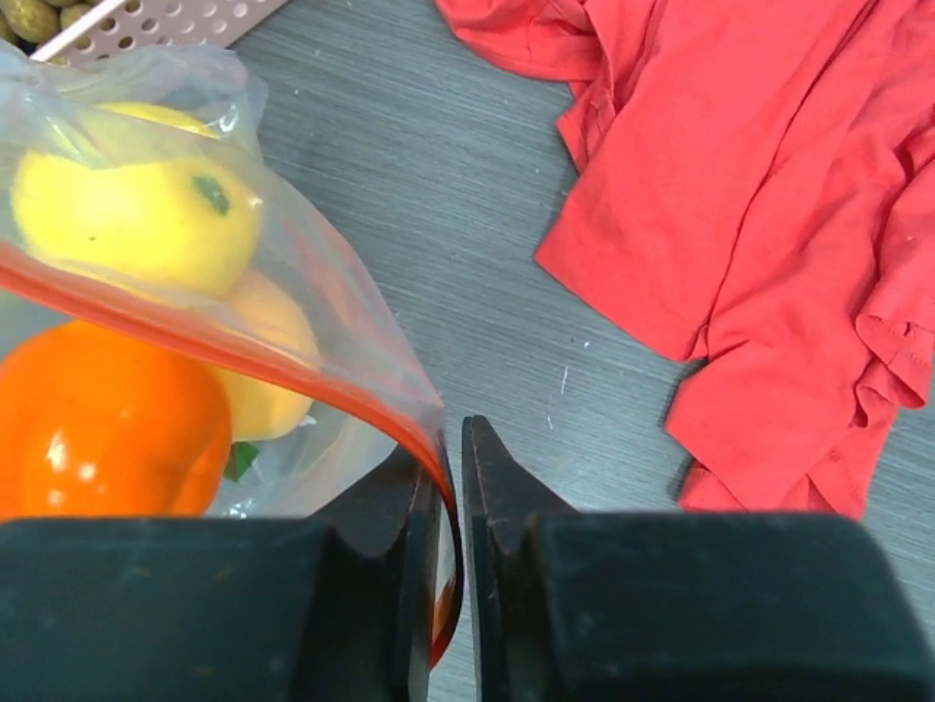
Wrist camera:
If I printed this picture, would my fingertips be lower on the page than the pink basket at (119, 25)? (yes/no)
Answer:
Yes.
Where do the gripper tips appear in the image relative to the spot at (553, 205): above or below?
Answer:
Below.
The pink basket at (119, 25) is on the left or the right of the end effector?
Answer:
left
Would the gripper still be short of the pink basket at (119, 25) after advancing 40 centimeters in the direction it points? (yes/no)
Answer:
No.
